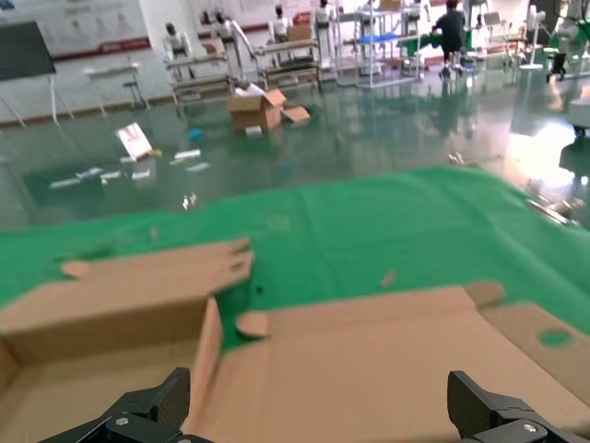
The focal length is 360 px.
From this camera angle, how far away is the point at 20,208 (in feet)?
10.053

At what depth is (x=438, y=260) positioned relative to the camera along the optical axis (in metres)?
0.494

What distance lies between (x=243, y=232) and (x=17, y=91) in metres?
7.574

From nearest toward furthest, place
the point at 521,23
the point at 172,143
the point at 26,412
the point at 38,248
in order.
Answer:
the point at 26,412
the point at 38,248
the point at 172,143
the point at 521,23

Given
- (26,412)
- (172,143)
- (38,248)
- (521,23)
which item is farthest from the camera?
(521,23)

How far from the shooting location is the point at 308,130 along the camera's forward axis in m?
4.175

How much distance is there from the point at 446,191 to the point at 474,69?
22.338ft

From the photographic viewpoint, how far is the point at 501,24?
18.958 feet

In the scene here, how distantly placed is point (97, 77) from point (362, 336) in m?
7.281

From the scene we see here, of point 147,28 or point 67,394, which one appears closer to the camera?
point 67,394

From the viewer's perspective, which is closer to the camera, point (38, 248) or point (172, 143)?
point (38, 248)

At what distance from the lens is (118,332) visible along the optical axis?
411mm

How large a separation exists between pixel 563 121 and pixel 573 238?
3.833 m

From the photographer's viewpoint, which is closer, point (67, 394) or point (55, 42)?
point (67, 394)

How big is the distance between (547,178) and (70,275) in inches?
113.65

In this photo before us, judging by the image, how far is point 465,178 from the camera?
28.02 inches

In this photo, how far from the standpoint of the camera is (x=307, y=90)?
6.241 metres

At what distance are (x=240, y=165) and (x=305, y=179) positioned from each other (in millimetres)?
774

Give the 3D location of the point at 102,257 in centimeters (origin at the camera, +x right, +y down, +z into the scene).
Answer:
(-33.9, 5.8, 62.6)

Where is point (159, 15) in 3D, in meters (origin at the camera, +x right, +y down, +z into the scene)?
(-2.262, -3.442, 5.902)

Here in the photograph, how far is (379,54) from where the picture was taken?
6.110m

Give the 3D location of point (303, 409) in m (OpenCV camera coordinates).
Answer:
(0.005, 0.144, 0.280)

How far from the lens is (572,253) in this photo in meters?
0.469
